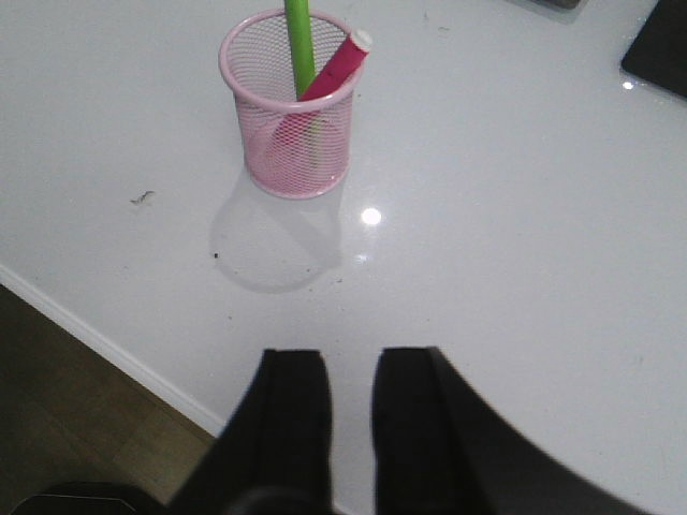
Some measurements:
Query: i need the depth for the spot at pixel (537, 474)
A) 41 mm B) 76 mm
Result: B
Query: Measure how far the spot at pixel (552, 254) and the spot at pixel (30, 467) are from each other.
A) 1816 mm B) 3160 mm C) 5499 mm D) 1043 mm
Result: D
Query: I'd like the distance from the camera to the spot at pixel (30, 467).
A) 999 mm B) 535 mm C) 287 mm D) 1866 mm
Result: A
Query: The spot at pixel (94, 55) — depth?
A) 259 mm B) 81 mm C) 145 mm D) 463 mm
Result: D
Query: Depth comparison between the spot at pixel (552, 254) and the spot at pixel (231, 390): which is farther?
A) the spot at pixel (231, 390) B) the spot at pixel (552, 254)
Result: B
Query: distance from camera to the spot at pixel (482, 253)?
A) 554 mm B) 377 mm C) 257 mm
Result: B
Query: Give me the range from the camera to the spot at pixel (512, 335).
A) 181 mm B) 348 mm
Result: B
